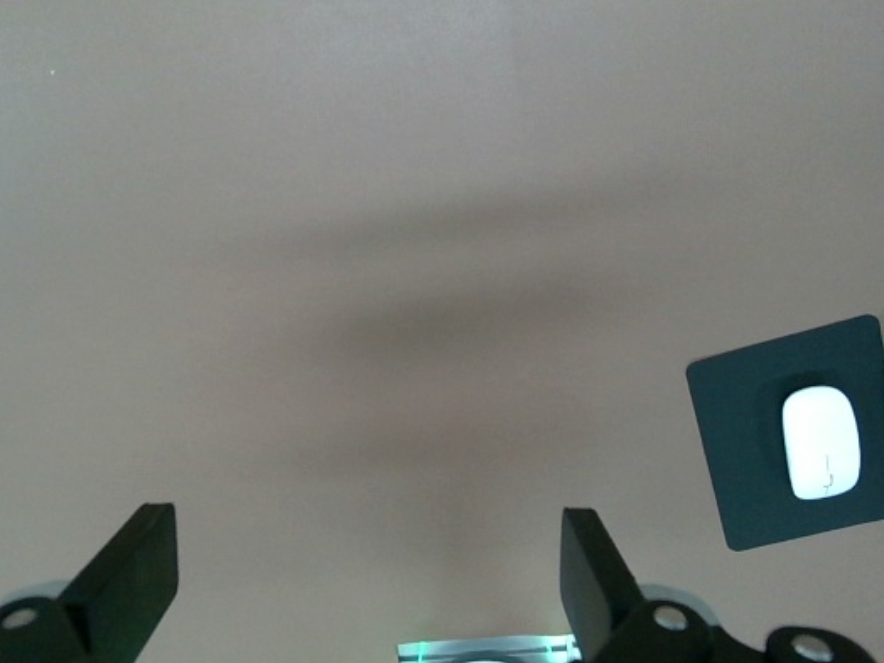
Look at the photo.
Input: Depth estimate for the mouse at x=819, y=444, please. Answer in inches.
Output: Roughly 22.3 in from the viewpoint.
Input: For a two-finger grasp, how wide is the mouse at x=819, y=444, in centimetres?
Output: I'd say 6.1 cm.
